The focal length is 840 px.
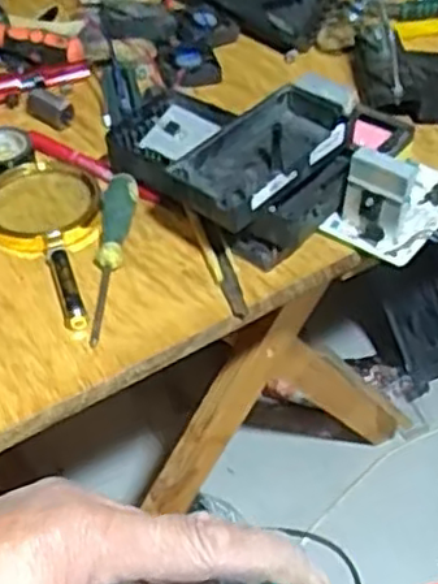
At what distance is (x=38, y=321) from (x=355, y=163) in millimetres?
240

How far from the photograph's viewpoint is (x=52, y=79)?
758mm

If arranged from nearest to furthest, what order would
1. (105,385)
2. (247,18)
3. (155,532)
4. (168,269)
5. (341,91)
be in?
(155,532)
(105,385)
(168,269)
(341,91)
(247,18)

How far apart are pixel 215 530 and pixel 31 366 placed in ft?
0.962

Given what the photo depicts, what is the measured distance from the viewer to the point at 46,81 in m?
0.756

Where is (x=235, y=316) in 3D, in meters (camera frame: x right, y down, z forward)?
(0.011, 0.018, 0.565)

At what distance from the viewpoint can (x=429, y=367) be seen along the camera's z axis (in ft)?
3.861

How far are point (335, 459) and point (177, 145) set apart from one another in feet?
2.041

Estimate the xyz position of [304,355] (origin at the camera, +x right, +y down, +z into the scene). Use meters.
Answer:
(0.091, 0.070, 0.900)

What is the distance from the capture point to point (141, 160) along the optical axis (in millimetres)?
628

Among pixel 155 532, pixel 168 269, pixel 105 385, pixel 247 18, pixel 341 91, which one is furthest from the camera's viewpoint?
pixel 247 18

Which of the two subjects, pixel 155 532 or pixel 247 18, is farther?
pixel 247 18

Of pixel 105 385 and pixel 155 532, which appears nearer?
pixel 155 532

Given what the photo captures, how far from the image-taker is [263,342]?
30.48 inches

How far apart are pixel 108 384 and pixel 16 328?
7.9 centimetres

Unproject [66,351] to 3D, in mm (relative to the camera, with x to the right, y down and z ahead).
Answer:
(-99, 39, 543)

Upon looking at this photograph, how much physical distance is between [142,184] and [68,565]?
0.427 m

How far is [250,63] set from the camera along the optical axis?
2.599 ft

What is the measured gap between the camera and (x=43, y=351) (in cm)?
54.3

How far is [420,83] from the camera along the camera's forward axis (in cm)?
73.4

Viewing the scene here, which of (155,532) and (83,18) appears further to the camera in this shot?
(83,18)

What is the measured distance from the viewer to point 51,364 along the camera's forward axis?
53.3 cm

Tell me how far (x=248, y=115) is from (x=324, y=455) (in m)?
0.635
